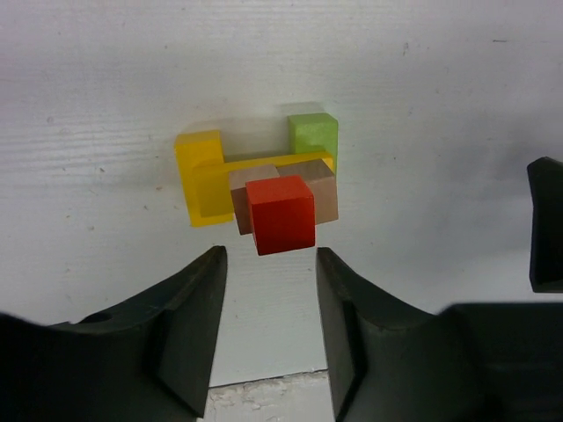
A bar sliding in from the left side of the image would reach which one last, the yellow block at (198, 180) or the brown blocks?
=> the brown blocks
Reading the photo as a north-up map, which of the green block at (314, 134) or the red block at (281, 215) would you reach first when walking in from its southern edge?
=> the red block
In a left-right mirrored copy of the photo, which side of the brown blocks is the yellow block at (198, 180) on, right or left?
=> right
